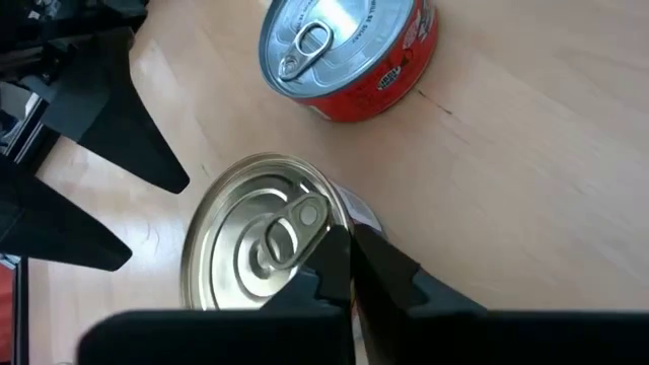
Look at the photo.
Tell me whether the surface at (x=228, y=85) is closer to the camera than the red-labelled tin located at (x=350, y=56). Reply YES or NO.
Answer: NO
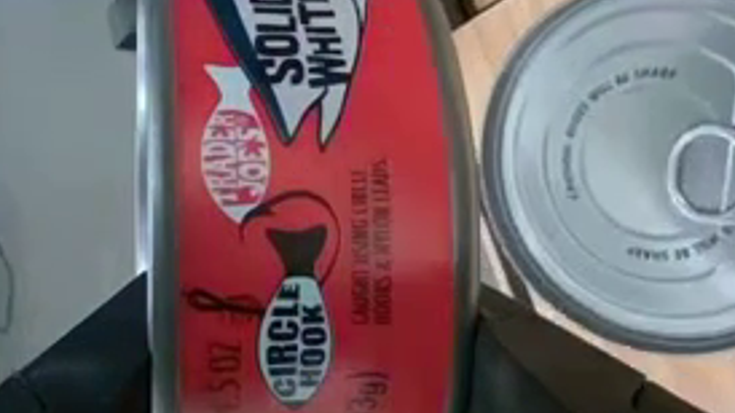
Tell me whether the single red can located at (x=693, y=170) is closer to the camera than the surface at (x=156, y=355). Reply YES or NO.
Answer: NO
